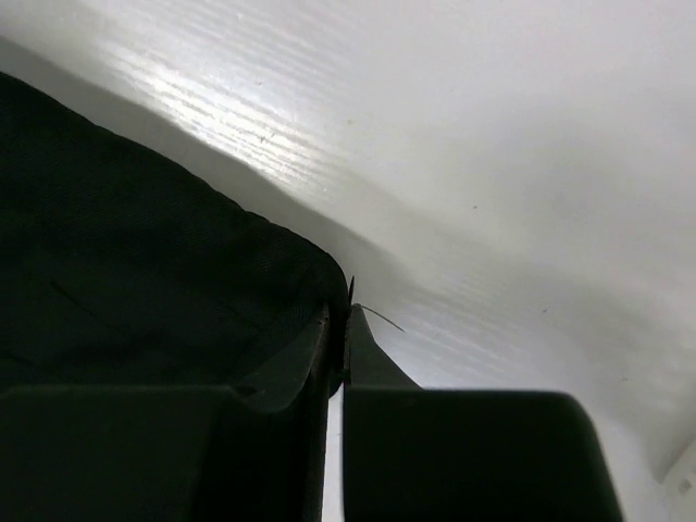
further back: the spot at pixel (659, 33) or the spot at pixel (649, 486):
The spot at pixel (649, 486)
the spot at pixel (302, 201) depth from viewpoint:
18.1 cm
the spot at pixel (647, 302) ↔ the spot at pixel (235, 106) distance:
19.4 cm
depth reading for the spot at pixel (626, 67):
16.4 cm
sensor-to-spot at pixel (489, 231) distance:
18.0 cm
the spot at pixel (235, 106) depth value:
17.4 cm
the spot at pixel (647, 302) distance from lens:
18.3 cm
